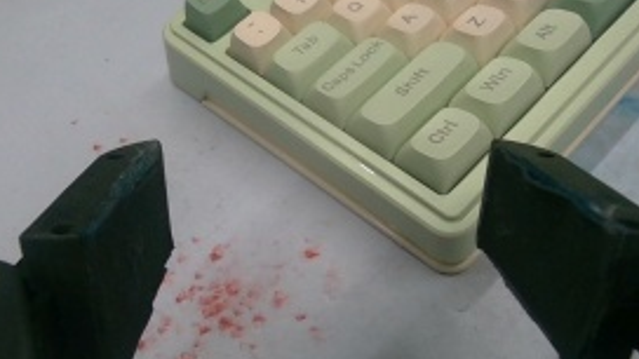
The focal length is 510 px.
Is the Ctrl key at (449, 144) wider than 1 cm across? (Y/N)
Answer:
Y
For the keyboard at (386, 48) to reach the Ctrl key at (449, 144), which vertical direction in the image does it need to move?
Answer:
down
